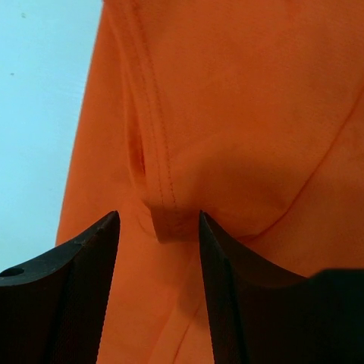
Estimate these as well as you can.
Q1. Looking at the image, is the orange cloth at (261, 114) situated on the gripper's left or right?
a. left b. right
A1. b. right

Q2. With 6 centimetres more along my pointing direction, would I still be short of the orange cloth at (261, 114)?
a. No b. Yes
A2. a. No

